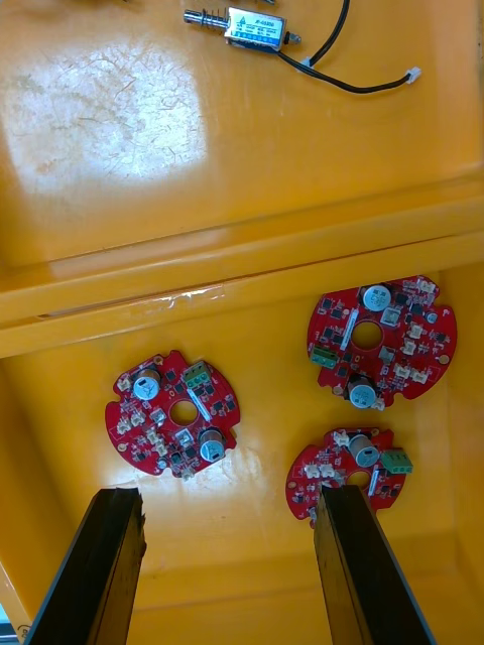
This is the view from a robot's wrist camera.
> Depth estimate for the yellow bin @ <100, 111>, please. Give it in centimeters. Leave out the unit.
22.7
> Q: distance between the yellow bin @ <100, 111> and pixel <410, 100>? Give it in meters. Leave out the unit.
0.177
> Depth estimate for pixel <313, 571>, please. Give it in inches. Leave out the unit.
12.7
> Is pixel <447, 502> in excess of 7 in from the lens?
yes
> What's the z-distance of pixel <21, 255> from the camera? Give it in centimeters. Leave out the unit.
25.5
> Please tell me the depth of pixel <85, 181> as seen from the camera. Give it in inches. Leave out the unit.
9.4
